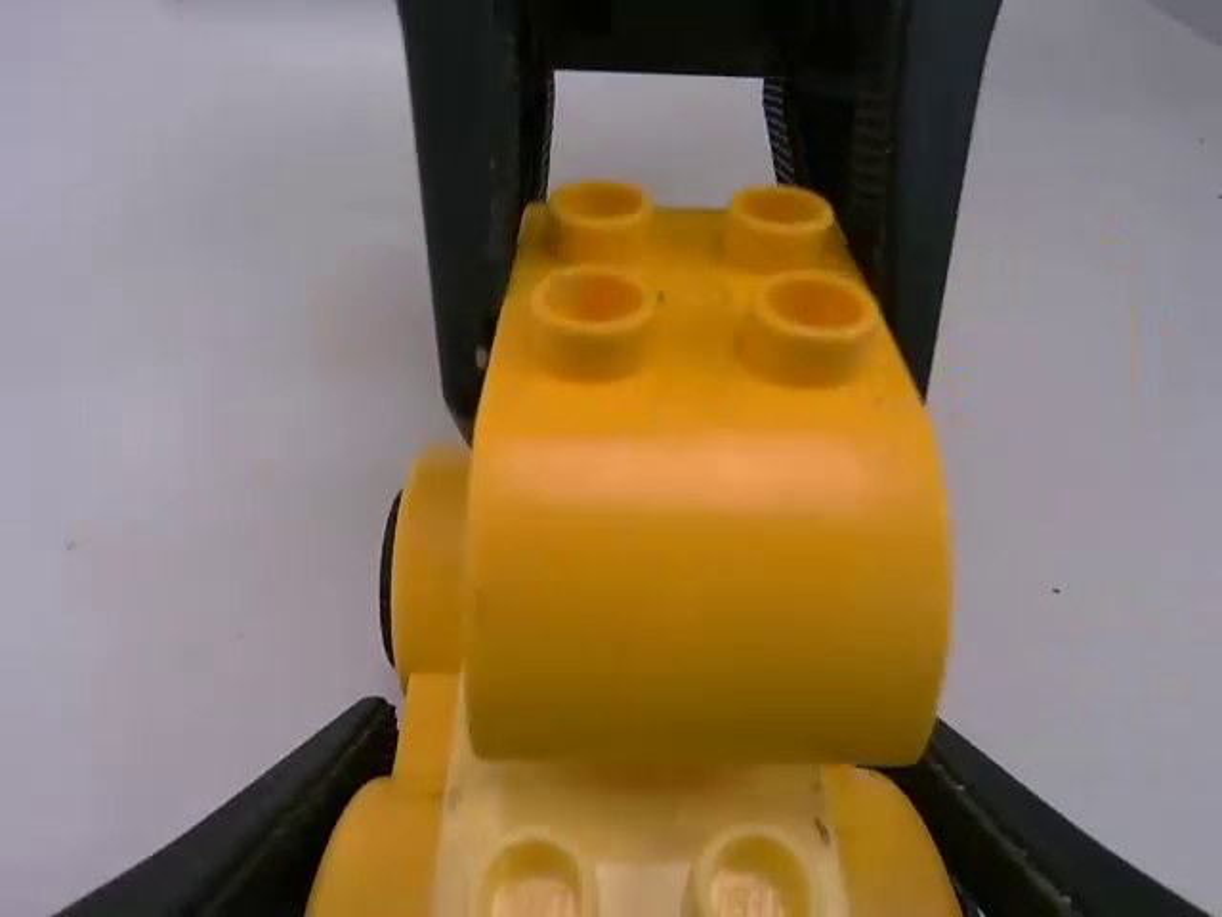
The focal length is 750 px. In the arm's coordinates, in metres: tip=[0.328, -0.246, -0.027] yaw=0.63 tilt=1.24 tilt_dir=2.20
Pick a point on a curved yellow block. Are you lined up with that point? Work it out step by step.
Curved yellow block: pixel (709, 597)
Spot straight below the gripper: (631, 736)
Gap right in the picture ~ 0.006 m
Gap up in the picture ~ -0.013 m (as if seen from straight overhead; perspective puts the point's pixel above the landing spot)
Picture right, in the arm's axes = (cos(yaw), sin(yaw)) = (cos(0.63), sin(0.63)) = (0.808, 0.589)
Picture up, in the arm's axes = (-sin(yaw), cos(yaw)) = (-0.589, 0.808)
Move = gap right * picture right + gap up * picture up = 0.006 * (0.808, 0.589) + (-0.013) * (-0.589, 0.808) = (0.013, -0.007) m
Target = tip + move = (0.328, -0.246) + (0.013, -0.007) = (0.341, -0.253) m
Distance to move = sqrt(0.013**2 + (-0.007)**2) = 0.015 m
Lined up (within 0.02 m)? 0.015 < 0.02, so yes
